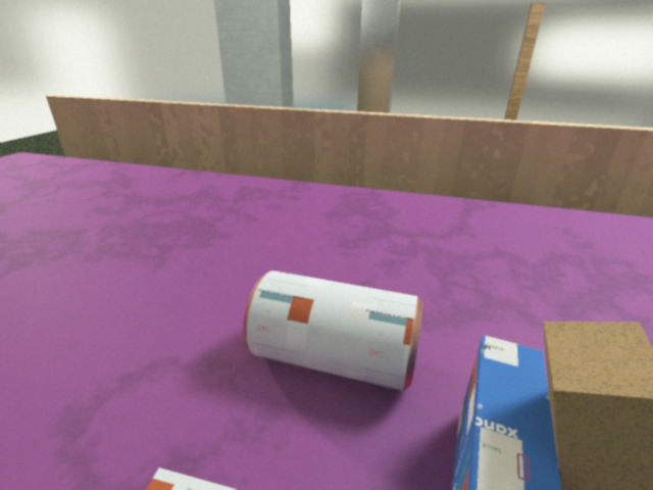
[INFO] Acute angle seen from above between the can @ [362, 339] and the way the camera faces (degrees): 74
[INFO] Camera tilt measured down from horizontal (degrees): 29
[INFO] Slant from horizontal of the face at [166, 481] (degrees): 0
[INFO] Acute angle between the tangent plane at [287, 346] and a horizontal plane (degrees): 86
